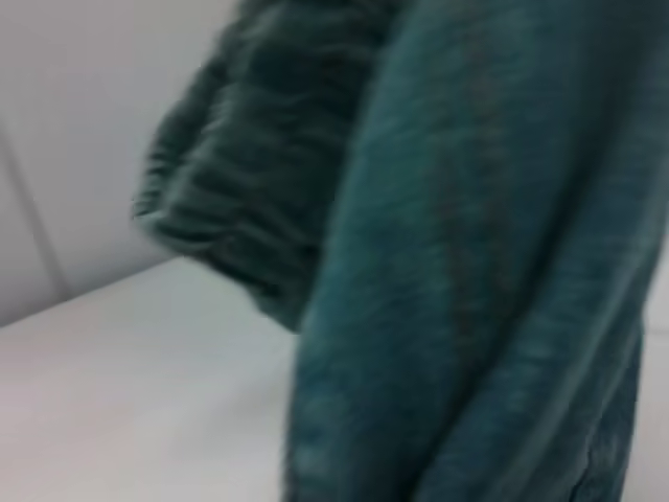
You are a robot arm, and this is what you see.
The range from the camera to the spot at pixel (19,96) is 58.9 centimetres.
From the look of it, the spot at pixel (60,278) is 65.3 centimetres from the camera.
The distance from the camera to the spot at pixel (48,116) comes out to 61.0 centimetres.
Looking at the spot at pixel (89,471) and the spot at pixel (115,266), what sits nearer the lens is the spot at pixel (89,471).
